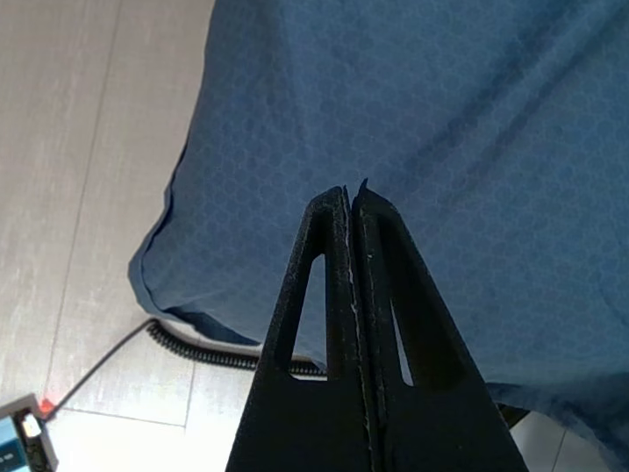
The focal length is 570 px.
Along the viewing direction, how far away is pixel <564, 168>? Round it.
=> 0.25 m.
How far away does pixel <128, 466> sit from the point where this was shot? Round it.
=> It's 0.91 m away.
How far off is pixel <253, 44> from whoever took this picture? Round it.
=> I'd estimate 0.27 m.
how far away is pixel <453, 175> from the camera in this shot
Round it.
=> That's 0.25 m.
What distance is pixel <129, 304> from the camera at? Round it.
=> 0.93 m or so.
Give an estimate of the distance between pixel <522, 125> and pixel <149, 182>. Round it.
=> That's roughly 0.79 m.
Please tell me the depth of pixel <149, 182> as seen from the camera. Round it.
=> It's 0.95 m away.
What is the distance between the camera and pixel <522, 125>? Round it.
=> Roughly 0.25 m.
